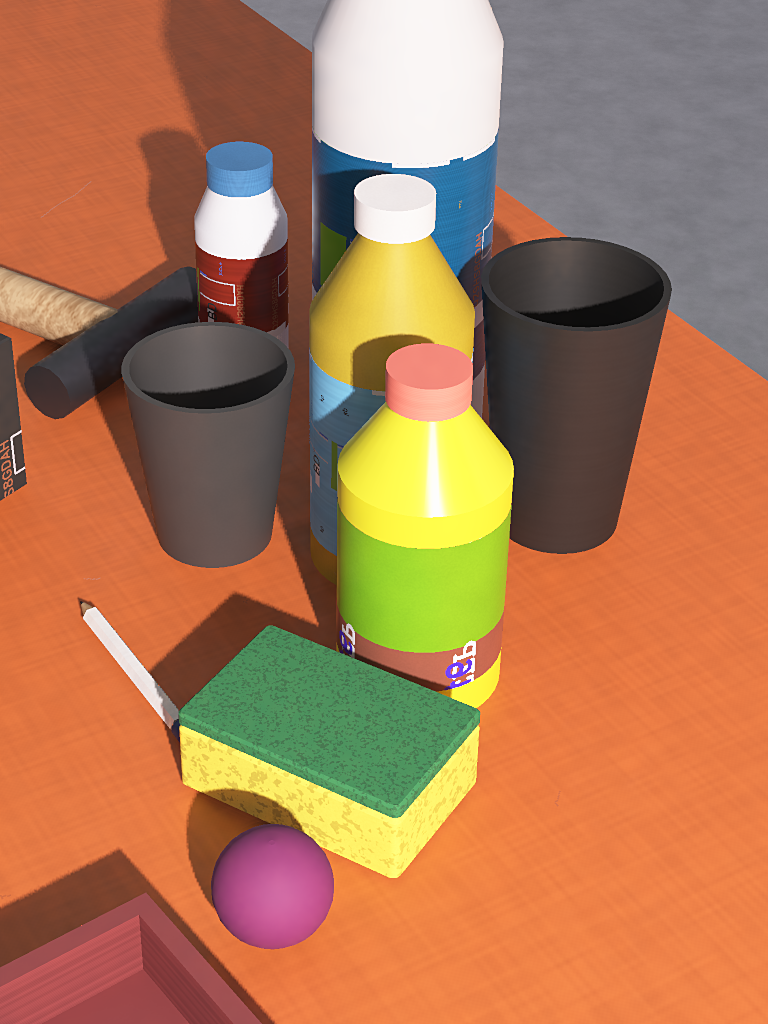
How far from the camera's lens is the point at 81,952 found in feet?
2.003

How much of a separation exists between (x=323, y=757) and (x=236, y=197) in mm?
315

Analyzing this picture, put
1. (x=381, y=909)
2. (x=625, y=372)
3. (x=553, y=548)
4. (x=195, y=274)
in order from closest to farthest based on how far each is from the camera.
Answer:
(x=381, y=909)
(x=625, y=372)
(x=553, y=548)
(x=195, y=274)

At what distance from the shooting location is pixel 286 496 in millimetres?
850

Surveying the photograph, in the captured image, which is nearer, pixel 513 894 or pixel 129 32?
pixel 513 894

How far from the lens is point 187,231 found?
1.042 m

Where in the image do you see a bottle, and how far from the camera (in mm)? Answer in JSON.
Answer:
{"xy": [425, 531], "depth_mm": 683}

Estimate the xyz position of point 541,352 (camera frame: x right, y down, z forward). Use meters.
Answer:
(0.060, -0.061, 0.756)

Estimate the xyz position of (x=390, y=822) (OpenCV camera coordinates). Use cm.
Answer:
(0.2, 10.3, 65.5)

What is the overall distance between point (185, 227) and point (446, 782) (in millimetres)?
456

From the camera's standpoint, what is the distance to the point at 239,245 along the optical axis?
2.927ft

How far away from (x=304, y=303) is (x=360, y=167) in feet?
0.682

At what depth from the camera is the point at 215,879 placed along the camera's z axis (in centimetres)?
63.3

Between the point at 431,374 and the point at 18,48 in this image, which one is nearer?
the point at 431,374

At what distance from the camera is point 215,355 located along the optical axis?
811 mm

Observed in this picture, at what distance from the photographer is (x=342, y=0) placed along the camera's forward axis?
76.1cm

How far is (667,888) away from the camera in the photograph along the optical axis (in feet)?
2.200

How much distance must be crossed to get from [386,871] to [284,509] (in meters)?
0.217
